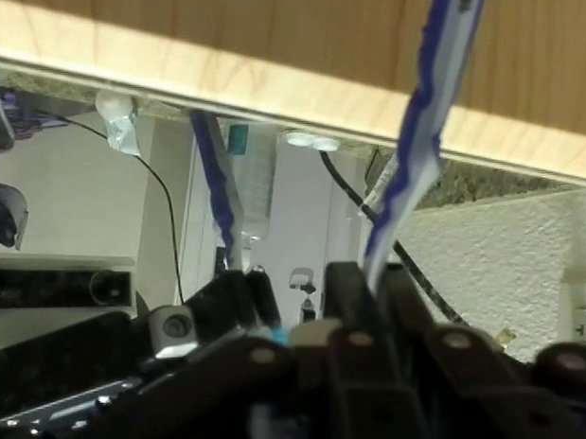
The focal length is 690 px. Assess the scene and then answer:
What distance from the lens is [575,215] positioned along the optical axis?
56.8cm

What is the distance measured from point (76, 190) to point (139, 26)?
2028 mm

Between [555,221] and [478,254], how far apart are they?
0.293ft

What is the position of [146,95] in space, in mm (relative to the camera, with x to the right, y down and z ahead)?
(-42, -36, 198)

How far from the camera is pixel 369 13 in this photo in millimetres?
207

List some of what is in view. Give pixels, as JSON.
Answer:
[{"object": "toothbrush", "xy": [448, 28]}]

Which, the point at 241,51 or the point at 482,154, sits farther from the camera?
the point at 482,154

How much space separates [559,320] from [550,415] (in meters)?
0.50

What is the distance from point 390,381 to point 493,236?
0.56 m

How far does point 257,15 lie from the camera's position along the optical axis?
0.19 m

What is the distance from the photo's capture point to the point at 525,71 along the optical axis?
0.746 feet

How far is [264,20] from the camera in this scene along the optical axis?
0.19 metres

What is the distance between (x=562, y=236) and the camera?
0.57 m

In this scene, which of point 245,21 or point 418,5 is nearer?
point 245,21

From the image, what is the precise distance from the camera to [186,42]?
0.18 metres

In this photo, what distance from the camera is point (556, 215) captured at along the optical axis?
0.58 meters

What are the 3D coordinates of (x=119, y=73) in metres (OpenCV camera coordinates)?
(-0.047, -0.040, 0.186)

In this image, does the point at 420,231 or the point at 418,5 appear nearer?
the point at 418,5
